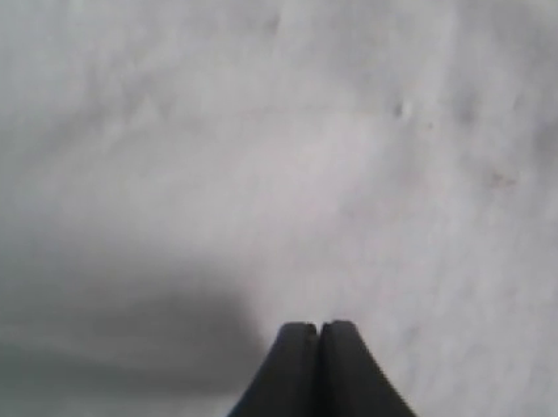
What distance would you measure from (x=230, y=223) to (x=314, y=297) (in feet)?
0.080

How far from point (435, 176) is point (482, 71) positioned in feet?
0.090

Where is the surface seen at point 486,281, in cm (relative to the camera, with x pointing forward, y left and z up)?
(14.3, -4.6, -1.6)

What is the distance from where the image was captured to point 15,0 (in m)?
0.136

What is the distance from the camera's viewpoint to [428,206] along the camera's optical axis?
5.69 inches

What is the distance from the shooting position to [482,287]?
0.143 metres

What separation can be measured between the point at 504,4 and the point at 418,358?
8.5cm

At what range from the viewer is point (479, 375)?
5.55 inches

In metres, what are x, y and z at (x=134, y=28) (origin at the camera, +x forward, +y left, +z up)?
(0.147, 0.032, 0.041)

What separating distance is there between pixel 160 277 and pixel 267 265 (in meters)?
0.023

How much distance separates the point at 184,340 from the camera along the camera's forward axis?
0.140 metres

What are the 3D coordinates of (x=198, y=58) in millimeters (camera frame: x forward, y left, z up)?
(147, 18, 34)

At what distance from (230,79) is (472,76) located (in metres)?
0.056

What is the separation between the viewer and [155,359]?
140 mm

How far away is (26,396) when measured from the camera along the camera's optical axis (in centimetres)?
13.9

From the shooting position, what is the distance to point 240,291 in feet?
0.465

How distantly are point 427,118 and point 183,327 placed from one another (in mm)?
72

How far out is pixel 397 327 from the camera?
0.465ft
